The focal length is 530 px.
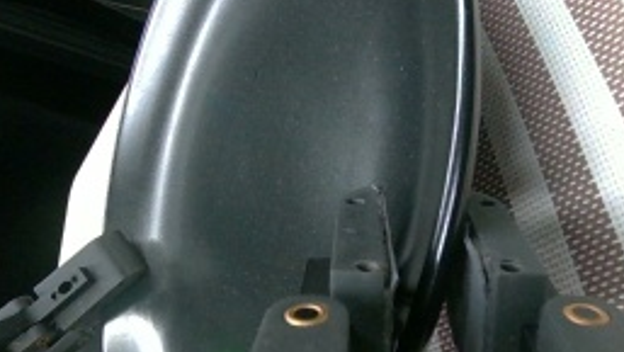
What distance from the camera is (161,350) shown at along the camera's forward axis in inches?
8.53

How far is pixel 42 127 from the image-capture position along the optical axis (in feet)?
5.595

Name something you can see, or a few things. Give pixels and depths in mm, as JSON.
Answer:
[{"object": "plate", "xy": [282, 88], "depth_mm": 194}]

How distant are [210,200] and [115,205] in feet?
0.210

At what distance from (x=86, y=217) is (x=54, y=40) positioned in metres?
1.312

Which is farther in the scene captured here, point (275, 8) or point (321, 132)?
point (275, 8)

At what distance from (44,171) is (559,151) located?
177.3cm

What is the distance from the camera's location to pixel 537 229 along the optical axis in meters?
0.125

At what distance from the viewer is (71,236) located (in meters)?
0.658

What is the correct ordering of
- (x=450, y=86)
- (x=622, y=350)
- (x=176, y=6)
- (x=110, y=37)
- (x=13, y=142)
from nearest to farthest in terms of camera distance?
(x=622, y=350) < (x=450, y=86) < (x=176, y=6) < (x=13, y=142) < (x=110, y=37)

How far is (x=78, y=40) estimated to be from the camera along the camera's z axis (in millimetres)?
1765

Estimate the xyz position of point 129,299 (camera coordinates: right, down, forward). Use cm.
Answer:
(-7.8, 5.4, 23.6)

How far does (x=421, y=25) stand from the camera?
114 millimetres

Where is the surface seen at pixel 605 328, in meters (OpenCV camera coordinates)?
(0.036, 0.019, 0.060)

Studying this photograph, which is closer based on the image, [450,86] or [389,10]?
[450,86]

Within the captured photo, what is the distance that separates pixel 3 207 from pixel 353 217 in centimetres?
174.1

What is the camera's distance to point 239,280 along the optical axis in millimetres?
193

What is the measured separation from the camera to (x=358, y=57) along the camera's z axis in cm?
15.8
